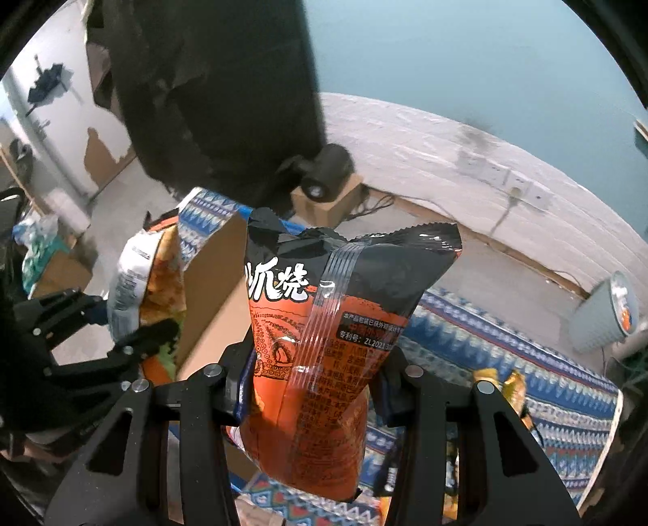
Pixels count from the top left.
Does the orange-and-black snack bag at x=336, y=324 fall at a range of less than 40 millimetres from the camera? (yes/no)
no
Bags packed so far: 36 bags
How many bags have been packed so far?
So far, 36 bags have been packed.
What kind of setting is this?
An indoor room with a patterned rug
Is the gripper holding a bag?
Yes, the gripper is holding a bag.
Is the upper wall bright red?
No, it's light blue.
